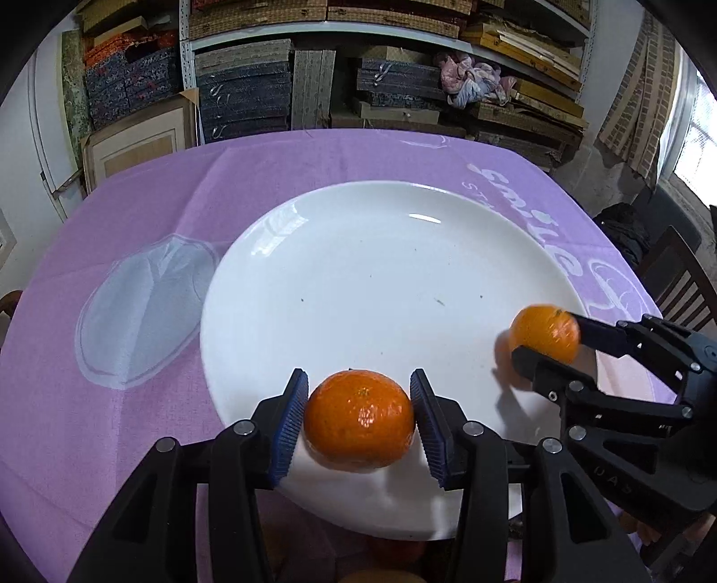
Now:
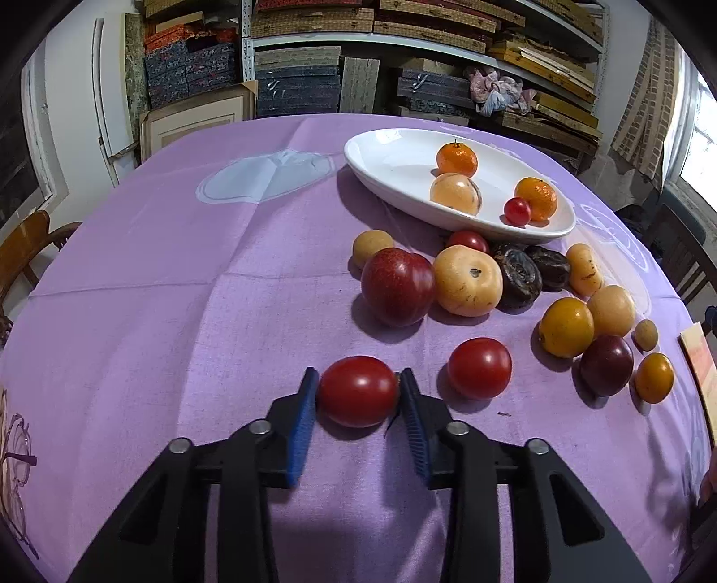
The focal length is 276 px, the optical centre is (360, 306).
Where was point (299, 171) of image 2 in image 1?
[174, 301]
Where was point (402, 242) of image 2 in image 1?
hidden
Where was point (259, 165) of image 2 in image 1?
[136, 280]
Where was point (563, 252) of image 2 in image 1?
hidden
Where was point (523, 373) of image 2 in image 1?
out of view
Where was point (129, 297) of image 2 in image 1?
[57, 515]
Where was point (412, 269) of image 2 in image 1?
out of view
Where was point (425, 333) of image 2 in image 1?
out of view
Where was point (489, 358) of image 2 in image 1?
out of view
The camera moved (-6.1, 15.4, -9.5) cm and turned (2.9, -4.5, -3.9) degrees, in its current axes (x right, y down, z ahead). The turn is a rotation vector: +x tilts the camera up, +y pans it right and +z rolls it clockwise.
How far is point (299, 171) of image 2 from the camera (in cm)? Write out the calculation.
Same point in image 1: (174, 301)
Lens distortion: too large to triangulate
Estimated depth ≈ 28.9 cm
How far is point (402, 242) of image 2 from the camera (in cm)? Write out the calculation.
Same point in image 1: hidden, so can't triangulate
Estimated depth ≈ 20.7 cm
